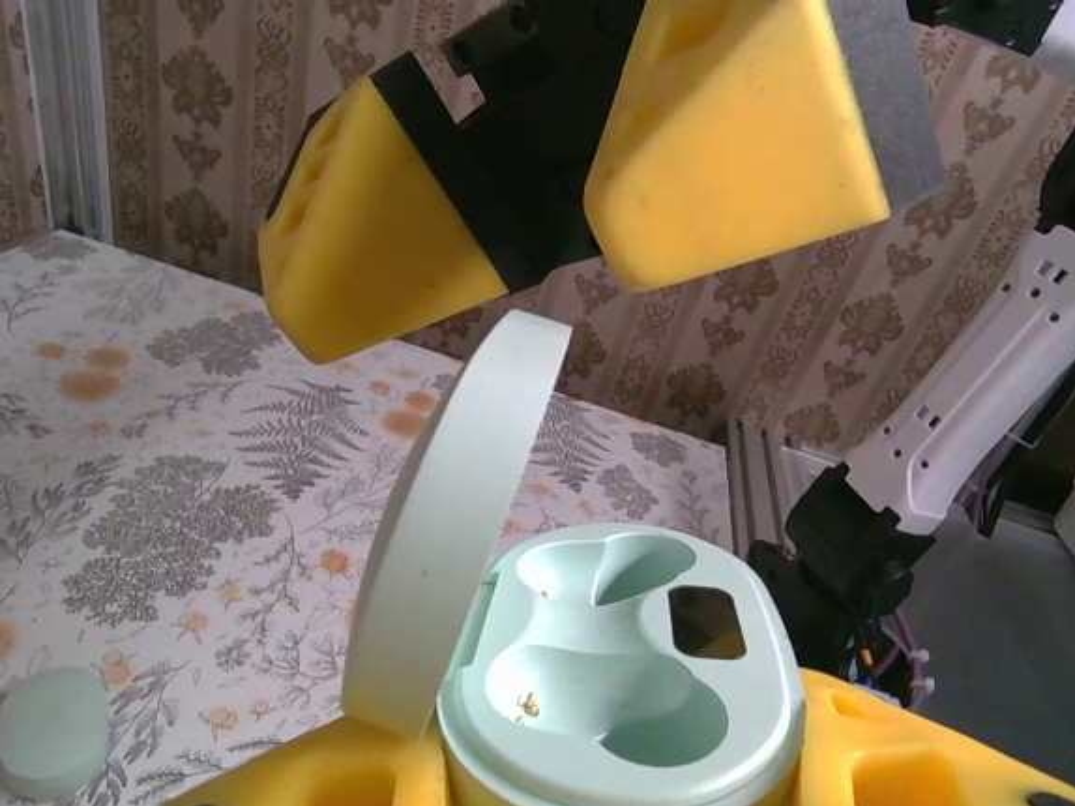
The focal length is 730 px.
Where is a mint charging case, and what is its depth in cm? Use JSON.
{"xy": [628, 703], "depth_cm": 8.0}
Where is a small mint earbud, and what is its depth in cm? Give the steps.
Location: (53, 731)
Opposite edges: (55, 670), (55, 801)
Span in pixels = 801 - 670 = 131 px
Real span ~ 6.4 cm
Distance = focal length * real span / span in pixels = 730 * 6.4 / 131 = 35.7 cm
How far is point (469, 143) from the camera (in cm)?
18.0
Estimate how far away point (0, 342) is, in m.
0.56
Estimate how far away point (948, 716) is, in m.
0.56
